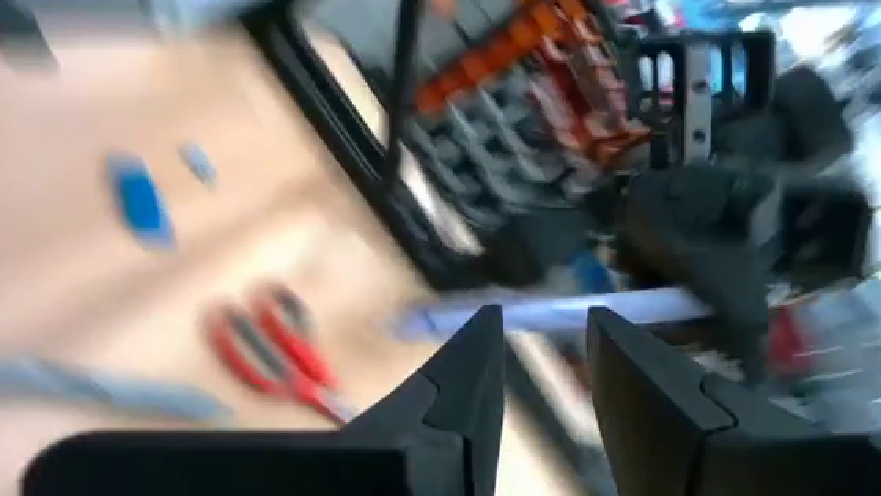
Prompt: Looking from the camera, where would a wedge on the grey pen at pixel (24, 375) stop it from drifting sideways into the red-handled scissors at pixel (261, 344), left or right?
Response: right

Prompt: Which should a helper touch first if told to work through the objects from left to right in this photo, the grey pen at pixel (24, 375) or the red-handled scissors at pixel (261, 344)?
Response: the grey pen

